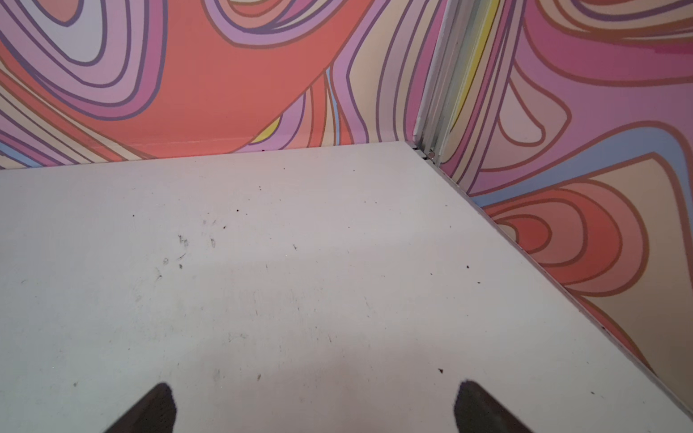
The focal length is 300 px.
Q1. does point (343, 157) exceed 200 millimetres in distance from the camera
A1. Yes.

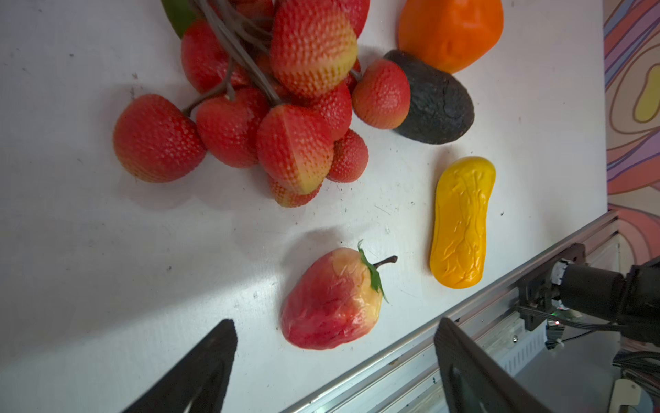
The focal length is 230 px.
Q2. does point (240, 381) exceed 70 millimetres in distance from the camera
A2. Yes.

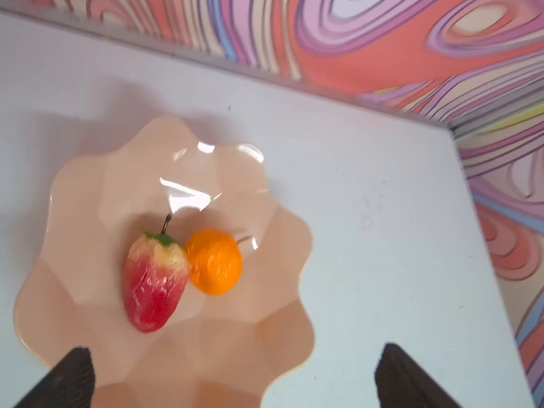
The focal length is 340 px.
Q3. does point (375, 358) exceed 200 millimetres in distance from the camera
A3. Yes.

